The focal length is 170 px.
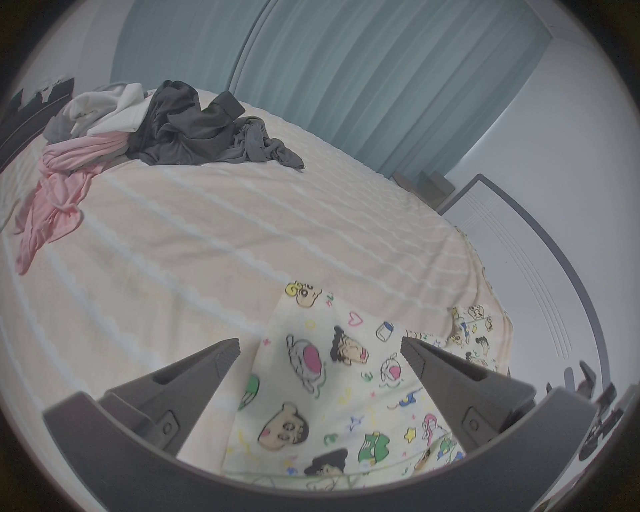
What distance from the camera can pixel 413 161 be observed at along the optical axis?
1.201 metres

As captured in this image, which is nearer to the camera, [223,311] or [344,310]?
[223,311]

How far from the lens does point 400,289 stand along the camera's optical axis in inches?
13.15

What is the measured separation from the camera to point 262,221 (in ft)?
0.892

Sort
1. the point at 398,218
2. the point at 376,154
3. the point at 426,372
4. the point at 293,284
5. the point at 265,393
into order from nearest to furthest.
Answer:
1. the point at 426,372
2. the point at 265,393
3. the point at 293,284
4. the point at 398,218
5. the point at 376,154

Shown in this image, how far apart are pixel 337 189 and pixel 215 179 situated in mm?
340

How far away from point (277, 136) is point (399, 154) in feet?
3.438

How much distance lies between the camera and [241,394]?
0.125 metres

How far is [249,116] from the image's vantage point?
1.242 feet

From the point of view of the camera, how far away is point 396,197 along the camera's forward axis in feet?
2.457

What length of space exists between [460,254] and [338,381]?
0.602m

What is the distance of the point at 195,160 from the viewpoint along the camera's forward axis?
269mm

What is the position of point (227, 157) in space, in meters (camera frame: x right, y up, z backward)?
(-0.200, 0.214, -0.318)

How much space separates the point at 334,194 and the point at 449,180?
48.91 inches

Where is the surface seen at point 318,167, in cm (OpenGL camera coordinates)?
(-0.3, 29.3, -53.8)

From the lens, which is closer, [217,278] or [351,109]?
[217,278]

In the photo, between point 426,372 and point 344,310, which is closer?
point 426,372

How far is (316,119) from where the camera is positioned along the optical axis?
982 millimetres

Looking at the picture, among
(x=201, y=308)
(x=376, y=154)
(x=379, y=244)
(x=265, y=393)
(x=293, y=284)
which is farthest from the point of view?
(x=376, y=154)

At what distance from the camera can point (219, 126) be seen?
25.0 centimetres

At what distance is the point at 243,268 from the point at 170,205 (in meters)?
0.155

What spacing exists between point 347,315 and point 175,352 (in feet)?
0.677

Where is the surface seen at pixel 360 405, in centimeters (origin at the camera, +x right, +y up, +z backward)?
(4.8, -17.6, -16.1)
